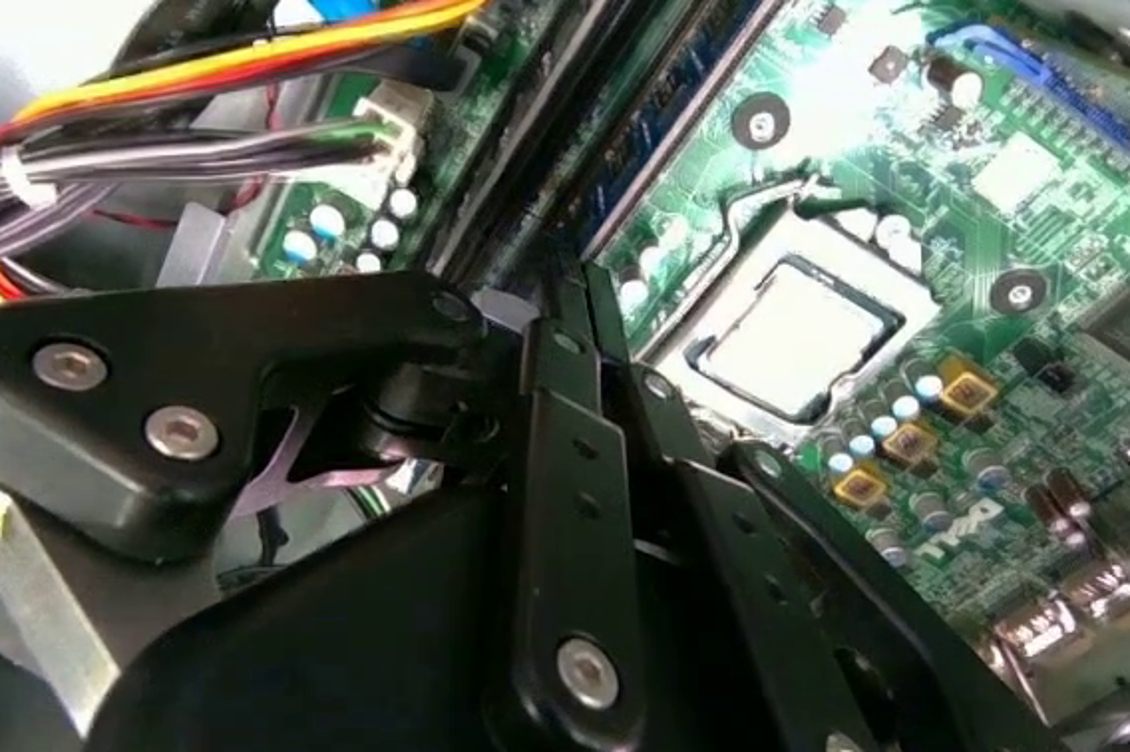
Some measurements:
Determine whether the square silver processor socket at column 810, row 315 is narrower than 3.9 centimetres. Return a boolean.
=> false
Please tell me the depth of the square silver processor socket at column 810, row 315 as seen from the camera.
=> roughly 18.3 centimetres
